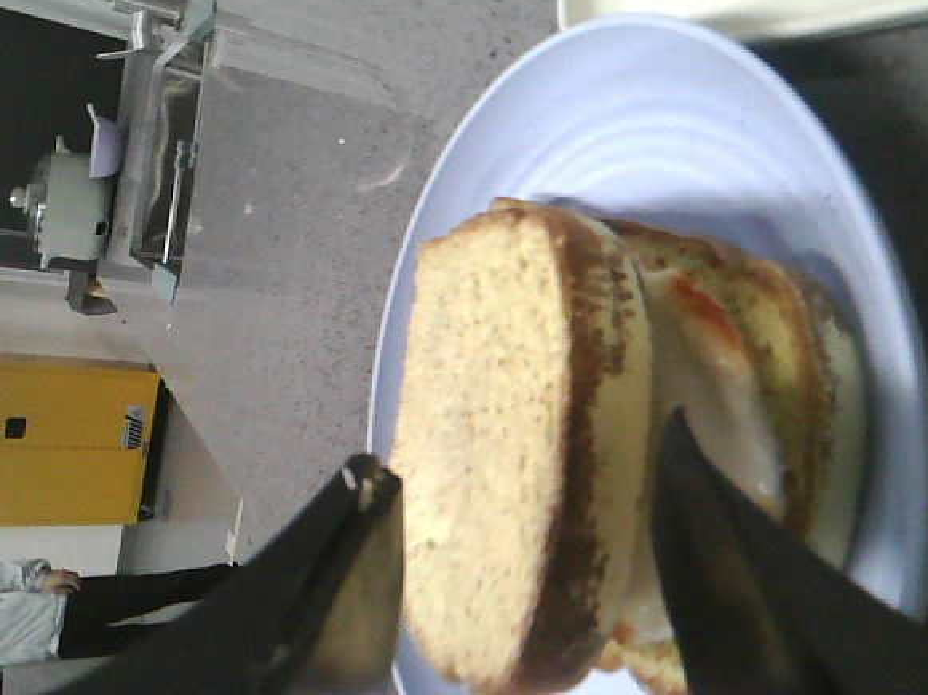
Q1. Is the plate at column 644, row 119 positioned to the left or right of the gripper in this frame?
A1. right

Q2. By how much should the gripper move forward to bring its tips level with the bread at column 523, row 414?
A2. approx. 1.5 inches

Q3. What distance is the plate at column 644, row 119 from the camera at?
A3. approx. 8.4 inches

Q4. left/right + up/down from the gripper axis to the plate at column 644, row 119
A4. right 1.3 inches; up 1.6 inches

